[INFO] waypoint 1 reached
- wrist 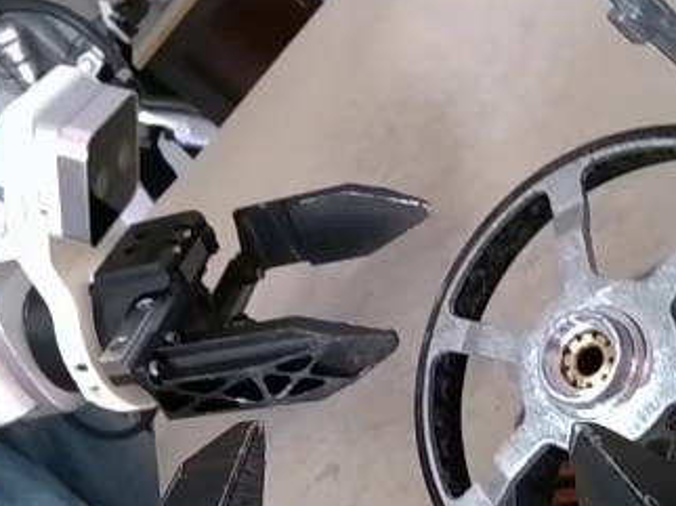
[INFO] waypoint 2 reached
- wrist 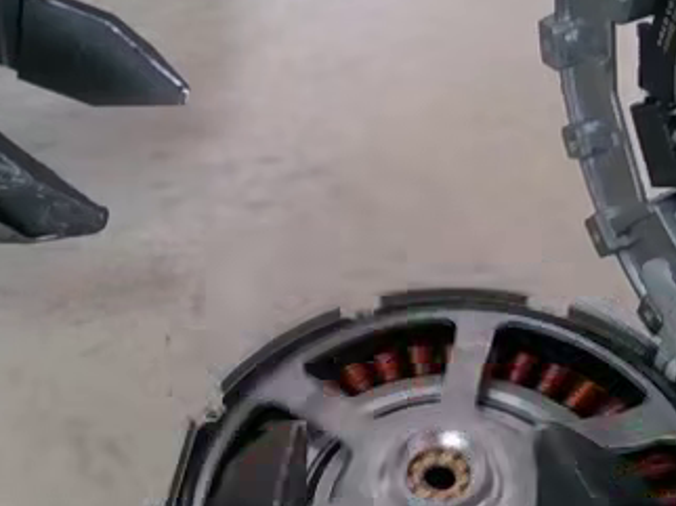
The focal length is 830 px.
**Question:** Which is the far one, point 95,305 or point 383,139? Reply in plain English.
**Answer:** The farther one is point 383,139.

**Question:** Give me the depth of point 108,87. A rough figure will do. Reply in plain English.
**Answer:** Point 108,87 sits about 238 millimetres away.

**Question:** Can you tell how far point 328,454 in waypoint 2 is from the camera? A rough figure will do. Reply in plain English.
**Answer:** The camera is 114 millimetres from point 328,454 in waypoint 2.

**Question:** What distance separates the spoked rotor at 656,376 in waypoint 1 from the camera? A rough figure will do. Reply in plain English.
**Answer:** Roughly 111 millimetres from the viewpoint.

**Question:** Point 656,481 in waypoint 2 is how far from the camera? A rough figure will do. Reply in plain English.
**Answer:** Somewhere near 107 millimetres.

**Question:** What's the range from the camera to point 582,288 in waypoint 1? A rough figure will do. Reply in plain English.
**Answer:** About 120 millimetres from the camera.

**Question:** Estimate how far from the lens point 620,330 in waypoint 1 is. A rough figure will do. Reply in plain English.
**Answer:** About 112 millimetres.

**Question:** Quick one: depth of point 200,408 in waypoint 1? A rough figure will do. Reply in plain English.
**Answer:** Maybe 232 millimetres.

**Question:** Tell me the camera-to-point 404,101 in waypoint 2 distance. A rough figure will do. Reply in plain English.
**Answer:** The camera is 259 millimetres from point 404,101 in waypoint 2.

